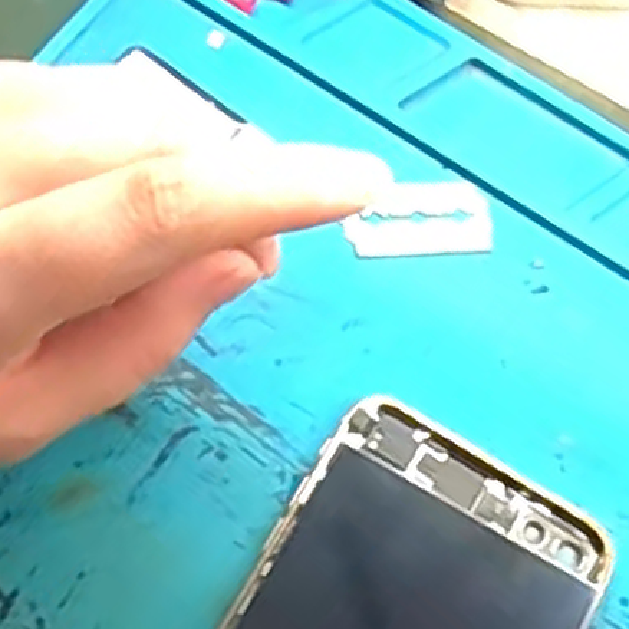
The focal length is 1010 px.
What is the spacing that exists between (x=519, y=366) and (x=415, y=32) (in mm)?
109

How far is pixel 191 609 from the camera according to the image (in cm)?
25.8

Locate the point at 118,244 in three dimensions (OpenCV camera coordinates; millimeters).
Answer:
(-34, -12, 174)

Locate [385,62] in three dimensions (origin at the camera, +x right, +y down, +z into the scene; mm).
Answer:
(22, -78, 310)

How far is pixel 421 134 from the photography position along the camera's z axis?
1.008 ft

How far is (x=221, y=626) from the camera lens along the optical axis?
9.97 inches

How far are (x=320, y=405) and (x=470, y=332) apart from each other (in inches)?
1.89

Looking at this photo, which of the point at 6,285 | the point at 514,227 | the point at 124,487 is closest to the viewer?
the point at 6,285

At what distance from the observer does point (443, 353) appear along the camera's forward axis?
0.946ft

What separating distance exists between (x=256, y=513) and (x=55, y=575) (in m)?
0.053

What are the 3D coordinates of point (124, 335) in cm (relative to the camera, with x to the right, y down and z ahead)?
(-3.9, 0.4, 20.8)

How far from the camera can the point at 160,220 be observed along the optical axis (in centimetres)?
17.4

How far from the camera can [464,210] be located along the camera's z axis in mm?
300

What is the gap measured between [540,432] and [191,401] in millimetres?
96

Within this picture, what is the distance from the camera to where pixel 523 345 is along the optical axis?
29.2cm

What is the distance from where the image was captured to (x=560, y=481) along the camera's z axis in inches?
11.04

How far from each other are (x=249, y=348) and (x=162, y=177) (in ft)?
0.365

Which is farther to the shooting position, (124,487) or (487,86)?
(487,86)

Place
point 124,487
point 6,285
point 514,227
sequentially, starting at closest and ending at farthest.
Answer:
1. point 6,285
2. point 124,487
3. point 514,227

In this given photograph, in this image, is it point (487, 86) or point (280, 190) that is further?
point (487, 86)

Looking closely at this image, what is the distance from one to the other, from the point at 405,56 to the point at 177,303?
140mm

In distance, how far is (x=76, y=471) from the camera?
10.46 inches
